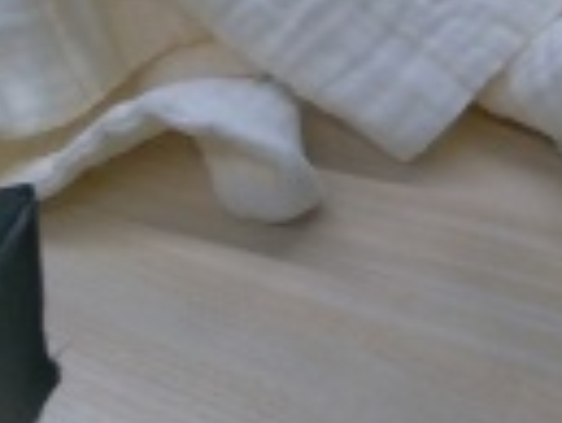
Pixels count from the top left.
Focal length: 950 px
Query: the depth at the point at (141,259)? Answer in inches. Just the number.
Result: 8.4
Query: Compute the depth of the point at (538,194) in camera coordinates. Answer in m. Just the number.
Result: 0.213
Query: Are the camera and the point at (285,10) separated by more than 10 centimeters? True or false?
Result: True.
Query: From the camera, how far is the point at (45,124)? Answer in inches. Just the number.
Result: 9.2
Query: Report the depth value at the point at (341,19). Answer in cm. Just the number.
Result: 21.7
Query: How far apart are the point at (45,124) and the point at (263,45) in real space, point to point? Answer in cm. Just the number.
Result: 5.9
